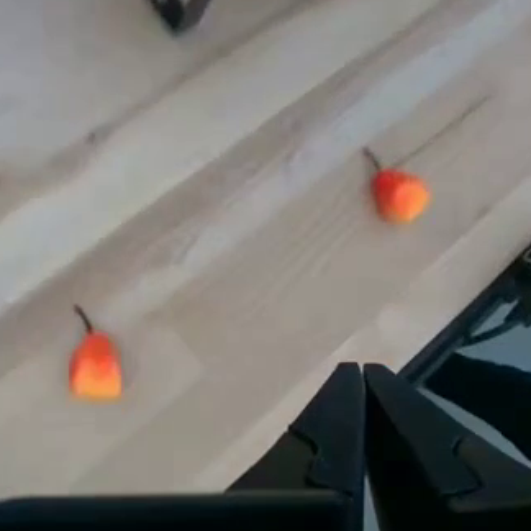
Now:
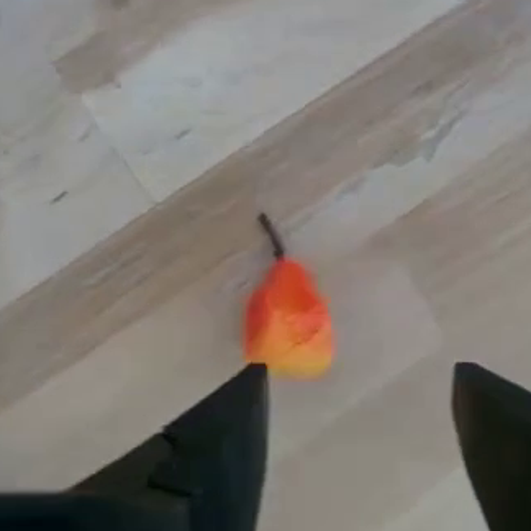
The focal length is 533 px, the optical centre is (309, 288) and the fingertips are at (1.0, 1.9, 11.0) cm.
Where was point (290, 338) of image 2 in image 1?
[93, 377]
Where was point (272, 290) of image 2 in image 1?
[83, 350]
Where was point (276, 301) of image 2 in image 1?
[83, 356]
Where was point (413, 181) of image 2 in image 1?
[172, 277]
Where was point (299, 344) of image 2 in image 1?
[98, 380]
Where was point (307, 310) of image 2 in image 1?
[102, 360]
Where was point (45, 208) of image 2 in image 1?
out of view
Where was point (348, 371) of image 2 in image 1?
[142, 395]
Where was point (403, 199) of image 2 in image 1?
[167, 289]
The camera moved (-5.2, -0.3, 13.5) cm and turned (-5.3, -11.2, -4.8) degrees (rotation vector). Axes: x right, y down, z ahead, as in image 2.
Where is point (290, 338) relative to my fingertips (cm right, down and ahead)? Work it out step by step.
Same point in image 1: (93, 377)
Lens distortion: small
Corrected for the turn = (93, 377) rotated by (5.3, 11.2, 4.8) degrees = (204, 310)
Disparity in x = 204 - 290 = -86 px
Pixels from centre = 204 - 309 = -105 px
Depth = (focal length * move right - pixels from centre * move ahead) / disparity = (533 * (-5.2) - (-105) * 13.5) / (-86) = (-2771.6 - (-1417.5)) / (-86) = -1354.1 / (-86) = 15.7 cm
Right of the camera = (x - centre x) * depth / focal length = (290 - 309) * 15.7 / 533 = -0.6 cm
Down from the camera = (y - centre y) * depth / focal length = (338 - 288) * 15.7 / 533 = 1.5 cm
Offset = (right, down, depth) - fingertips = (-0.6, 1.5, 15.7) - (1.0, 1.9, 11.0) = (-1.6, -0.4, 4.7) cm
Between the fingers? no
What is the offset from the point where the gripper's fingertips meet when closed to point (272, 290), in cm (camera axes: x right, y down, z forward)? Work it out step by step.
Same point in image 1: (83, 350)
Lens distortion: small
Corrected for the turn = (83, 350) rotated by (5.3, 11.2, 4.8) degrees = (197, 284)
Disparity in x = 197 - 272 = -75 px
Pixels from centre = 197 - 309 = -112 px
Depth = (focal length * move right - pixels from centre * move ahead) / disparity = (533 * (-5.2) - (-112) * 13.5) / (-75) = (-2771.6 - (-1512)) / (-75) = -1259.6 / (-75) = 16.8 cm
Right of the camera = (x - centre x) * depth / focal length = (272 - 309) * 16.8 / 533 = -1.2 cm
Down from the camera = (y - centre y) * depth / focal length = (290 - 288) * 16.8 / 533 = 0.1 cm
Offset = (right, down, depth) - fingertips = (-1.2, 0.1, 16.8) - (1.0, 1.9, 11.0) = (-2.2, -1.8, 5.8) cm
Between the fingers? no
